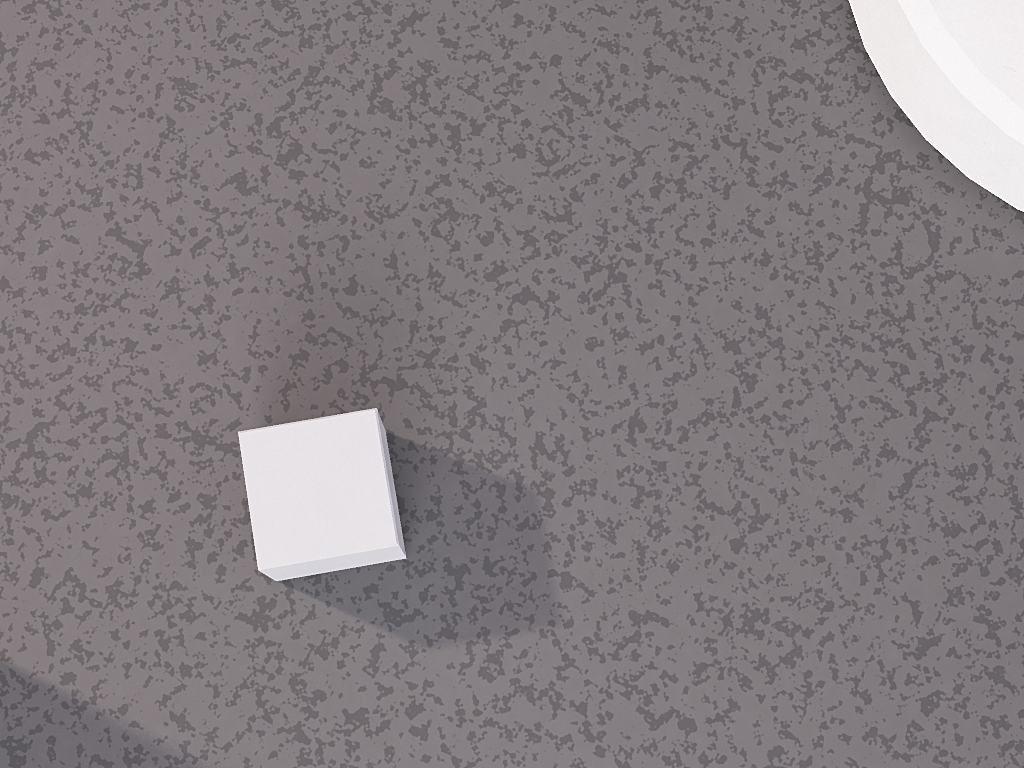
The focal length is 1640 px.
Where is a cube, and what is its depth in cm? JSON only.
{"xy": [321, 495], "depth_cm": 31.4}
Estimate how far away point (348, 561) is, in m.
0.325
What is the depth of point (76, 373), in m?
0.346
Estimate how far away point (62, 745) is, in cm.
33.1
